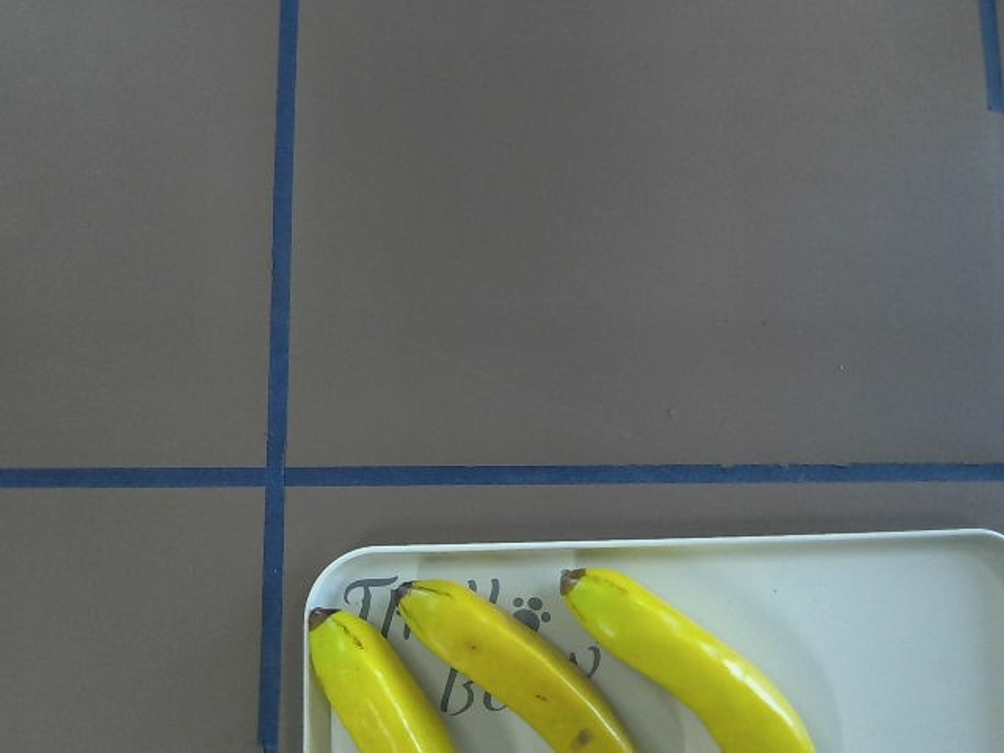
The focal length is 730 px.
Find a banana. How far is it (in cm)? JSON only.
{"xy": [741, 706], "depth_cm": 33.8}
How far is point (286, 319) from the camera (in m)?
0.383
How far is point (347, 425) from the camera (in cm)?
37.9
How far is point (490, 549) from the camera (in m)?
0.369
